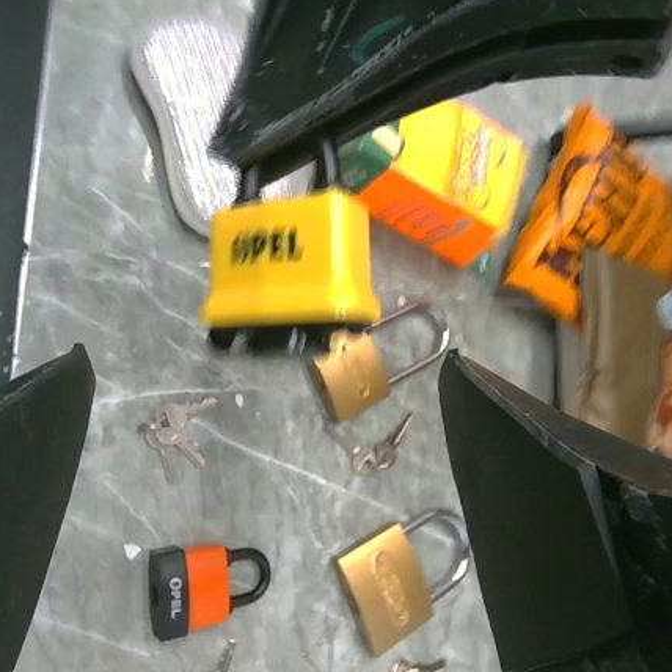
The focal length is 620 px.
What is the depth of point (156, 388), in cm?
37.0
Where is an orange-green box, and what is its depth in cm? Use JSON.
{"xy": [438, 173], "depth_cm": 39.8}
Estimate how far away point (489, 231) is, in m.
0.42
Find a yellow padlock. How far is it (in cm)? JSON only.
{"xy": [292, 283], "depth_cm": 16.0}
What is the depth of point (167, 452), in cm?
36.6
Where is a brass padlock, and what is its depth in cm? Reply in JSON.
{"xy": [383, 577], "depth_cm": 39.3}
